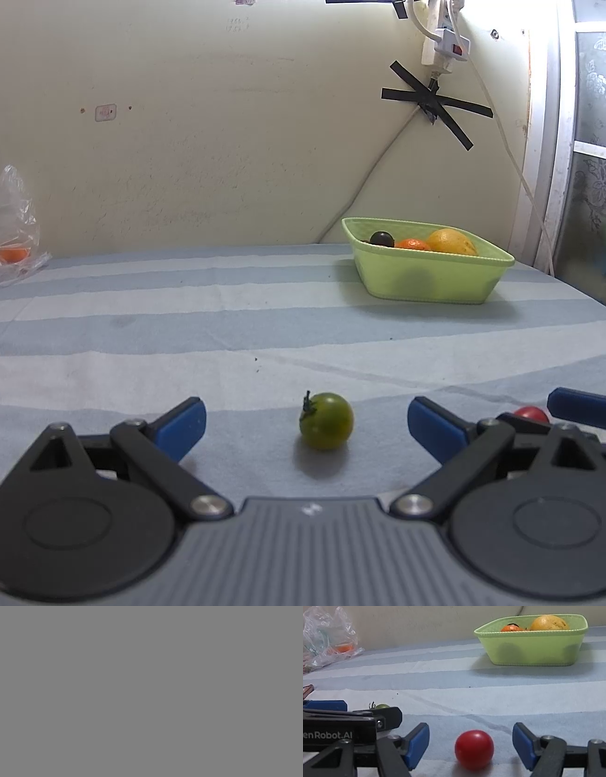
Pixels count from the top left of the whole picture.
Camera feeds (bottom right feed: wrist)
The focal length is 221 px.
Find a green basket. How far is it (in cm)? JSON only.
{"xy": [534, 653], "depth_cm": 29.6}
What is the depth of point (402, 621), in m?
0.600
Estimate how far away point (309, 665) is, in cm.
51.2
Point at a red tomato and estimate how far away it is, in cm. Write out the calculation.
Location: (474, 749)
Endpoints: (454, 750), (493, 750)
Apparent size = 493 − 454 = 39 px
Physical size ≈ 2.8 cm
Distance from the camera = focal length × physical size ÷ apparent size = 221 × 2.8 ÷ 39 = 15.9 cm
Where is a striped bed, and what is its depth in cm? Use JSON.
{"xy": [579, 698], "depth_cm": 21.0}
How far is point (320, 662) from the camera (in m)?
0.525
